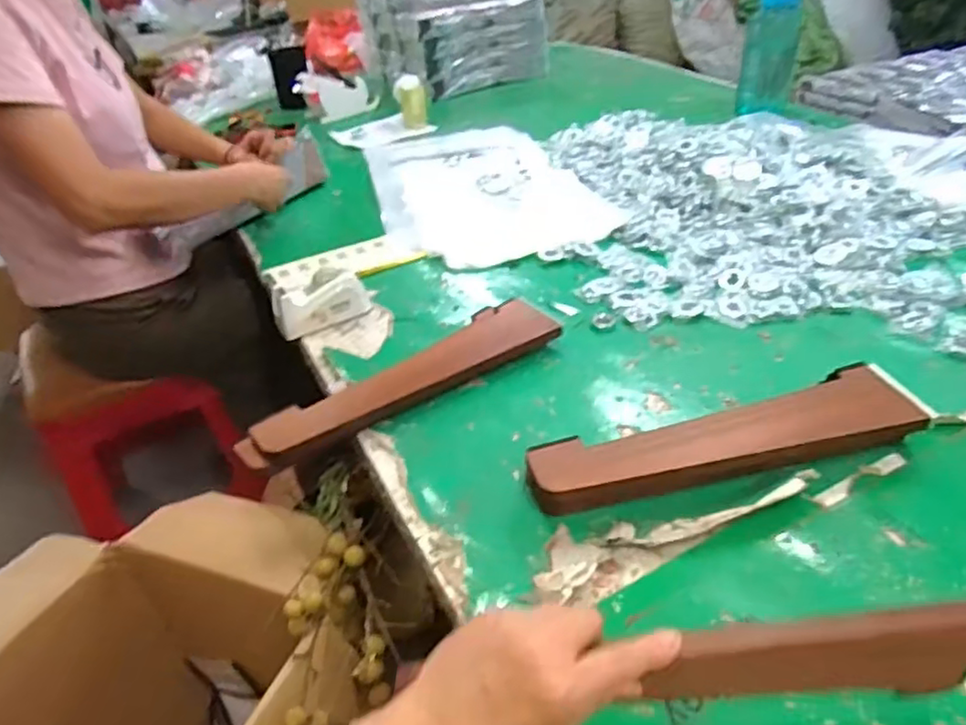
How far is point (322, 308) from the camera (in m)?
0.808
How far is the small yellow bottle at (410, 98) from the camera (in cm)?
145.5
